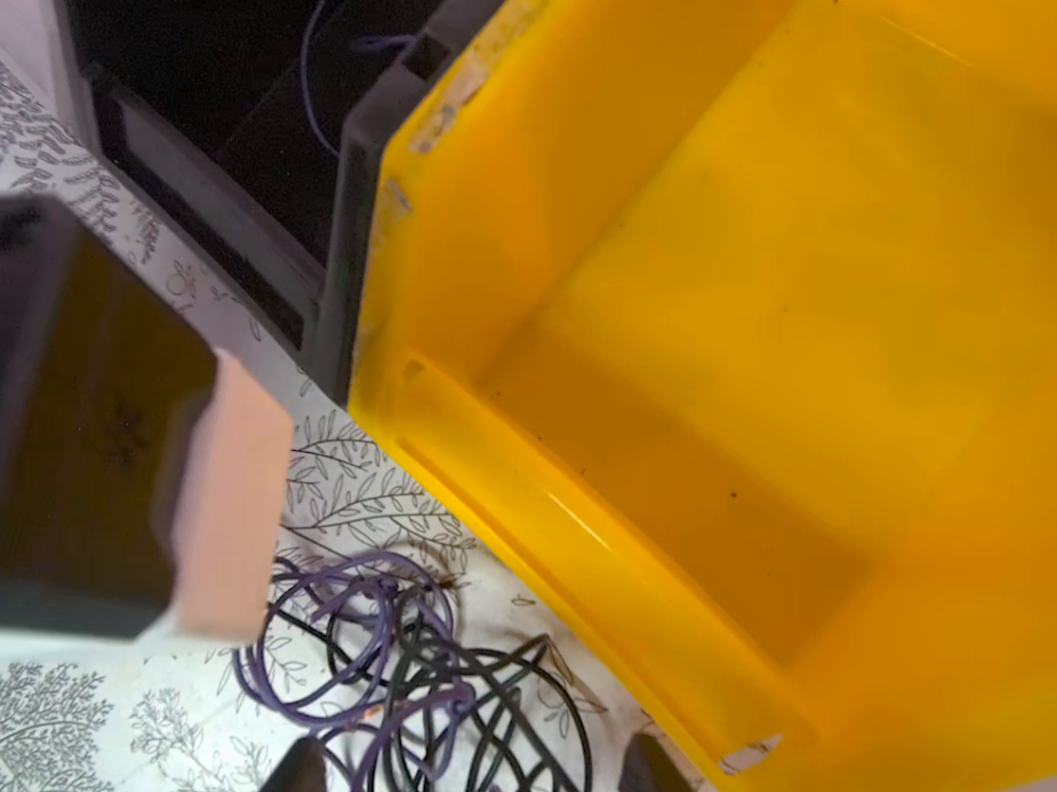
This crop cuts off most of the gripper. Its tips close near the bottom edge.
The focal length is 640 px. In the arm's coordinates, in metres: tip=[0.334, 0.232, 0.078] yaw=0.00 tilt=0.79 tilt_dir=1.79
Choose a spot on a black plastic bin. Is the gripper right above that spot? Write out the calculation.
Black plastic bin: pixel (194, 185)
Spot straight below the gripper: (533, 721)
Offset right in the picture ≈ -0.079 m
Offset up in the picture ≈ 0.121 m
Picture right, in the arm's axes = (cos(yaw), sin(yaw)) = (cos(0.00), sin(0.00)) = (1.000, 0.000)
Picture up, in the arm's axes = (-sin(yaw), cos(yaw)) = (0.000, 1.000)
Move = offset right × picture right + offset up × picture up = -0.079 × (1.000, 0.000) + 0.121 × (0.000, 1.000) = (-0.079, 0.121) m
Target = tip + move = (0.334, 0.232) + (-0.079, 0.121) = (0.255, 0.353) m
Length of the move = √((-0.079)² + 0.121²) = 0.145 m
Lined up (within 0.02 m)? 0.145 ≥ 0.02, so no
